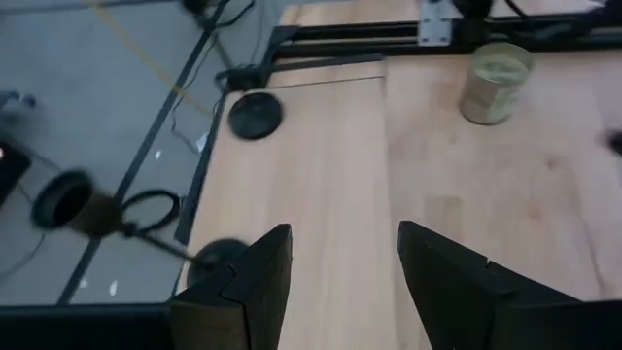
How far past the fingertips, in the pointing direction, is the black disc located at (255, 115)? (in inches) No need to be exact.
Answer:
10 in
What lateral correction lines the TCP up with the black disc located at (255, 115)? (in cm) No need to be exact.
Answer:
8 cm to the left
